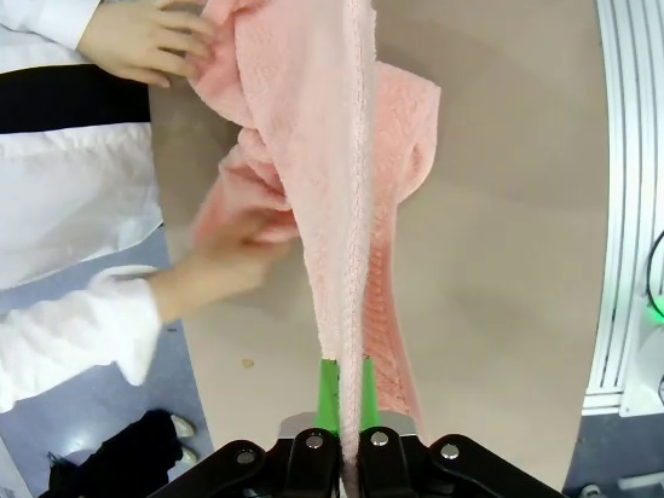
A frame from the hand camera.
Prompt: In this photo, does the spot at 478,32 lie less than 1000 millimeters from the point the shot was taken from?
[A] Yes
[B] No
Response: A

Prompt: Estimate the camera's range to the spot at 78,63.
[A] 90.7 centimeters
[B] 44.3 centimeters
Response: B

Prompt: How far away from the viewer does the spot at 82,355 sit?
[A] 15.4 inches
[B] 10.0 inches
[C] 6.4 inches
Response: A

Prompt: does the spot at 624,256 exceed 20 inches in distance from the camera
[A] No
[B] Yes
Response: B

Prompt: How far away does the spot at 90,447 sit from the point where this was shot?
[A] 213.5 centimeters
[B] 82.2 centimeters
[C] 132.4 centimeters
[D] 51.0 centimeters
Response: A

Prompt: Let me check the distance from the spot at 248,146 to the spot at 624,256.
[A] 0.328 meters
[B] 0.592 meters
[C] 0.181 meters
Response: B

